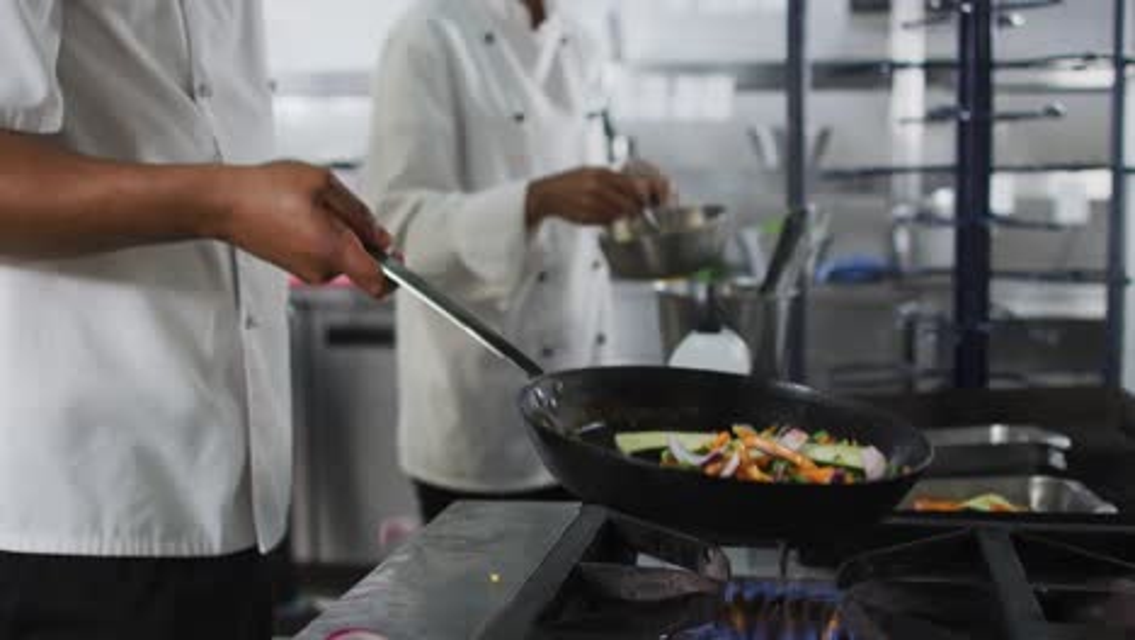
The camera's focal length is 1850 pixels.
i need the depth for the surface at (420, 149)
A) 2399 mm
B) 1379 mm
A) 2399 mm
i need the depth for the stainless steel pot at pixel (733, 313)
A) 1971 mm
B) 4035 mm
A) 1971 mm
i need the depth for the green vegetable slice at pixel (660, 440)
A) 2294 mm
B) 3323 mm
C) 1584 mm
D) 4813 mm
C) 1584 mm
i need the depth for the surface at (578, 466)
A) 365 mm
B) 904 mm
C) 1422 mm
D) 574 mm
C) 1422 mm
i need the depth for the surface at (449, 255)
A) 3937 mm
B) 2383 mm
B) 2383 mm
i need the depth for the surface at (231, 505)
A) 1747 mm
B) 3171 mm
A) 1747 mm
